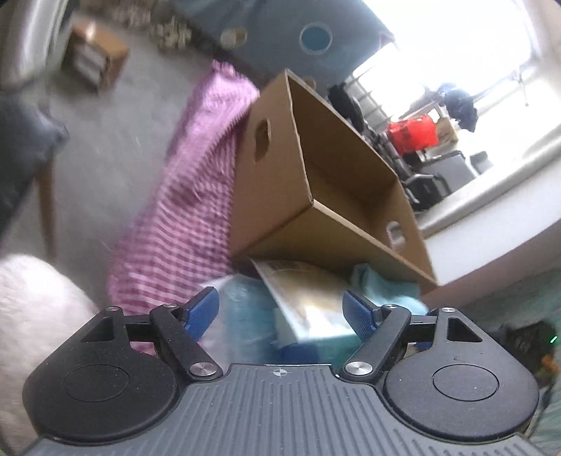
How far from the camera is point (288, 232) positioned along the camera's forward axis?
22.3cm

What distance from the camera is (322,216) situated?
20.9cm

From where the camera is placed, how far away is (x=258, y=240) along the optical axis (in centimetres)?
23.5

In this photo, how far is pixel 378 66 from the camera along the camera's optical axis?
1.466m

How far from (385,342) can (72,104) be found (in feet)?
3.387

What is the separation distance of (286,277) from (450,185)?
1688mm

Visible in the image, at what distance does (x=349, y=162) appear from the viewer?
0.506 meters

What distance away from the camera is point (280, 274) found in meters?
0.225

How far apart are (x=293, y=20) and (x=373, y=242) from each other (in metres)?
1.602

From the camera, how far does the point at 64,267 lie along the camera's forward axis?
1.541 feet

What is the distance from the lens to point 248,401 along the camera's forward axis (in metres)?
0.049

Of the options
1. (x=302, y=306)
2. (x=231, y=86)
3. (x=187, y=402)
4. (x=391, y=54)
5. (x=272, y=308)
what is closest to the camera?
(x=187, y=402)

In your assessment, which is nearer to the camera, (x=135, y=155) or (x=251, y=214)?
(x=251, y=214)

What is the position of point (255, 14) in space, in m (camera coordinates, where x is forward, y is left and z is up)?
(1.175, 0.154, 1.298)

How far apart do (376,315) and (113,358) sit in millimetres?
98

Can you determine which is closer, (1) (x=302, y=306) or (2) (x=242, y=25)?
(1) (x=302, y=306)

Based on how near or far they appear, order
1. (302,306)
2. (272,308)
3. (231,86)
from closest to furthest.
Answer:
(302,306), (272,308), (231,86)

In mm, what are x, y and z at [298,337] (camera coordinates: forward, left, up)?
(151, -10, -65)

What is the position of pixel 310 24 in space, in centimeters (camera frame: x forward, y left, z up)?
(122.6, -17.9, 126.0)

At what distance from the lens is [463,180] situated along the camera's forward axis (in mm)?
1411

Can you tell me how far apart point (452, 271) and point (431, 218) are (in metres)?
0.304

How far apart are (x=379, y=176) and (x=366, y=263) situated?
32.9cm
